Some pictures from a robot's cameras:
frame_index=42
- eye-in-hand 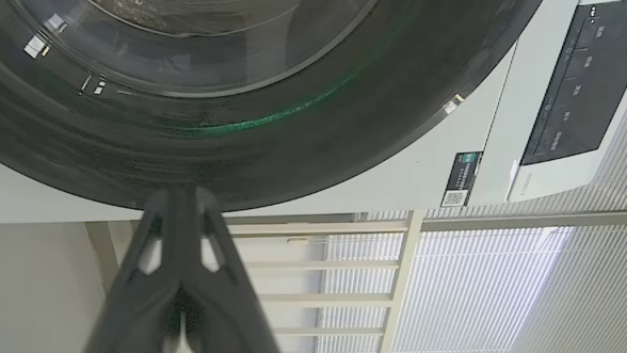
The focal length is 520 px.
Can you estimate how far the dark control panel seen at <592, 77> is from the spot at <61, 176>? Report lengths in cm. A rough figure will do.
Approximately 43 cm
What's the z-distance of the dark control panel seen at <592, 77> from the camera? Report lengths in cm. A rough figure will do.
Approximately 47 cm
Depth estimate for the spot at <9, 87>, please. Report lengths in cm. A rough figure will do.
Approximately 34 cm
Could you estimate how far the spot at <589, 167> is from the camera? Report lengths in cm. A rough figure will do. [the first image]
Approximately 54 cm
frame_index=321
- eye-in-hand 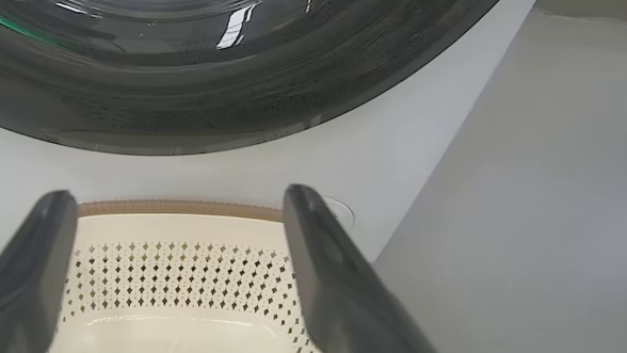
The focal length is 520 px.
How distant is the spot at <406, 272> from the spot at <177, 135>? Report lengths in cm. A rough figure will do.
Approximately 39 cm
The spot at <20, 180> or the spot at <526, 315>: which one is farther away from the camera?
The spot at <526, 315>
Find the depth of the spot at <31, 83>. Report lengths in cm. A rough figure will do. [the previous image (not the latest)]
Approximately 35 cm
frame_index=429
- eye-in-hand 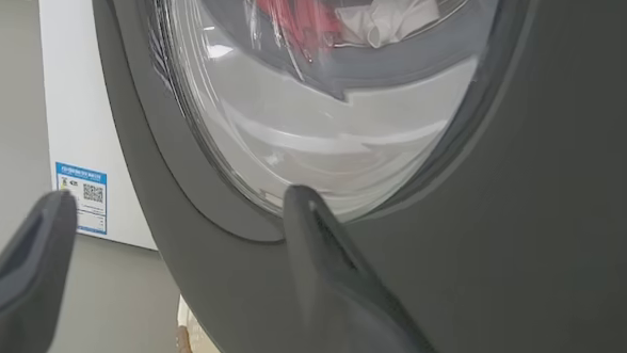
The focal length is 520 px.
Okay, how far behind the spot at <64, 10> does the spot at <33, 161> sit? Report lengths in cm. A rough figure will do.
Approximately 28 cm
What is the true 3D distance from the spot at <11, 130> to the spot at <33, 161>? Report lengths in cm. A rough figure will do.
Approximately 9 cm
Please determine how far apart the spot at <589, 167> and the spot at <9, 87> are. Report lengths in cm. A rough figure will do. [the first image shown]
Approximately 51 cm
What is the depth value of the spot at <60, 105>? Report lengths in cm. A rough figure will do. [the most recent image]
Approximately 55 cm
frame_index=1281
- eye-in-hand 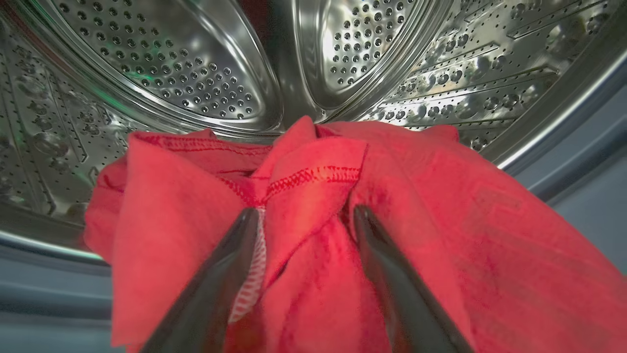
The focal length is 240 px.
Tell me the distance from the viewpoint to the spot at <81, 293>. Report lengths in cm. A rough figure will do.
Approximately 11 cm
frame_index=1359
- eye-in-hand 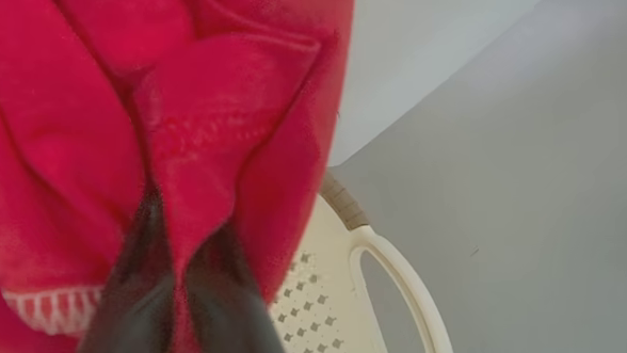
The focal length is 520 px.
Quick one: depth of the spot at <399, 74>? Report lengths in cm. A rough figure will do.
Approximately 28 cm
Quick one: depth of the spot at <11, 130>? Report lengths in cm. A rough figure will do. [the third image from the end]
Approximately 79 cm
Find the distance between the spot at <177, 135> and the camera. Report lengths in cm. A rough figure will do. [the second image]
Approximately 37 cm
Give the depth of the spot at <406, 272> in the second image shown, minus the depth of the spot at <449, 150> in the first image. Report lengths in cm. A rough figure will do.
19 cm
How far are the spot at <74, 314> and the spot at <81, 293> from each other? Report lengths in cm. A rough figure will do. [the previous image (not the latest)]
Approximately 1 cm
